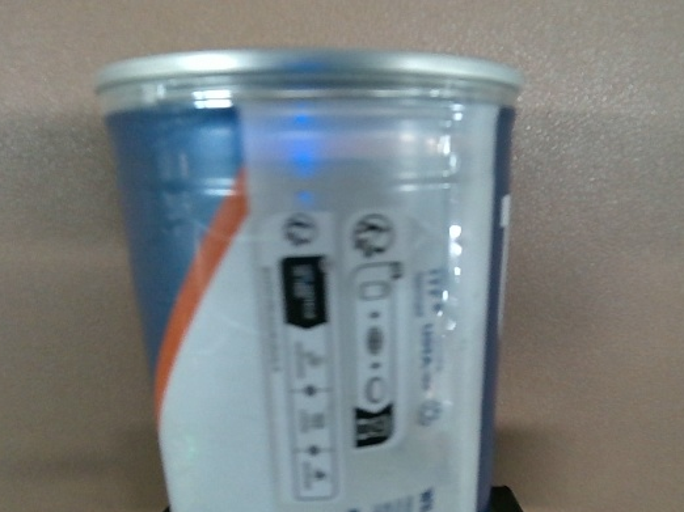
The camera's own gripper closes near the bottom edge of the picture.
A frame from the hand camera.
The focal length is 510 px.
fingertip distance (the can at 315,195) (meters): 0.118
